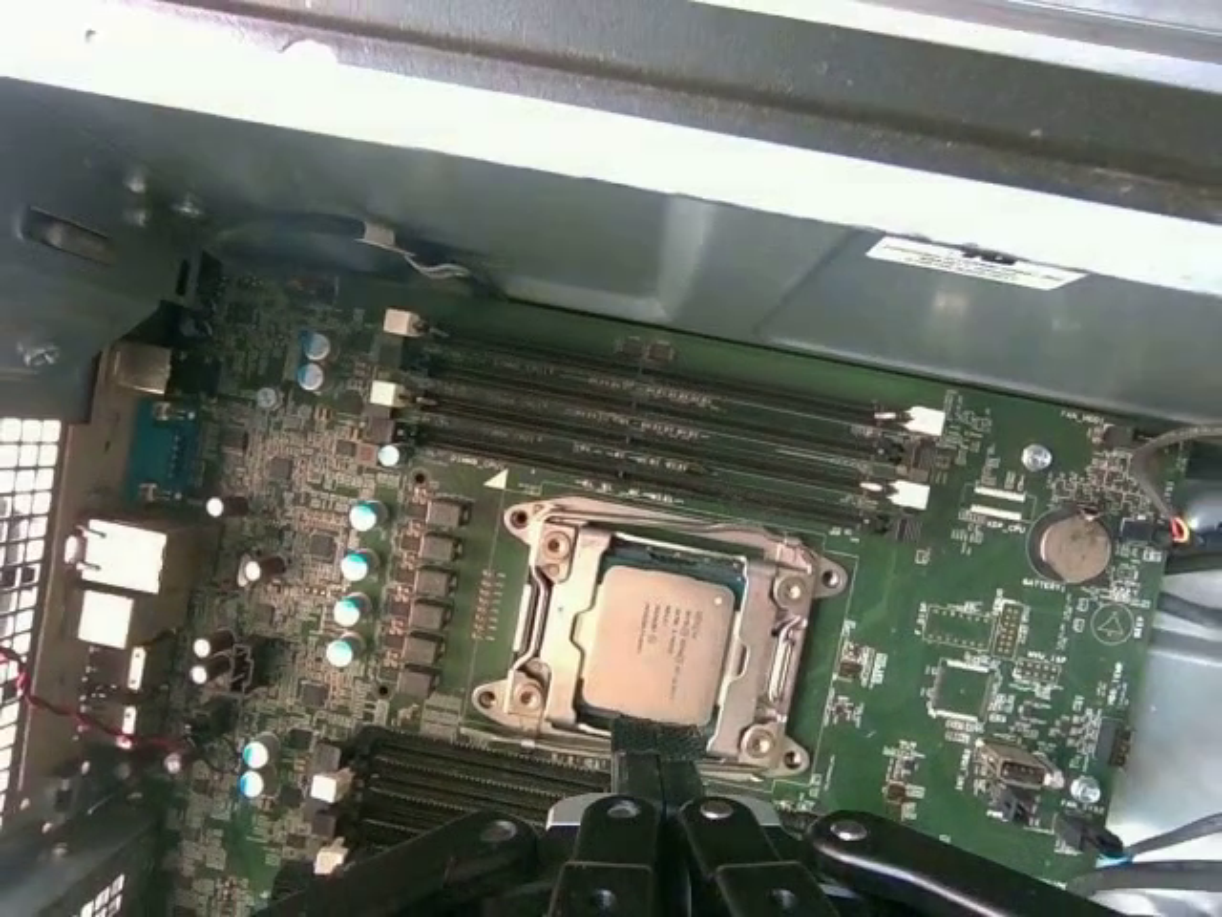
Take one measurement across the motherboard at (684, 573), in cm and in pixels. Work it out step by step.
True span ≈ 29.8 cm
Edges: (194, 594), (1163, 554)
Apparent span = sqrt((1163 - 194)^2 + (594 - 554)^2) = 970 px
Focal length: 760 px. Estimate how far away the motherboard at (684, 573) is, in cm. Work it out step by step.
Distance from the camera = focal length * true span / apparent span = 760 * 29.8 / 970 = 23.3 cm
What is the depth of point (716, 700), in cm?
22.5
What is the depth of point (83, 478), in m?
0.206
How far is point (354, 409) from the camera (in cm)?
23.2
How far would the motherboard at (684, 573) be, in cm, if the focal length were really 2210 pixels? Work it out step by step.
Distance from the camera = focal length * true span / apparent span = 2210 * 29.8 / 970 = 67.9 cm
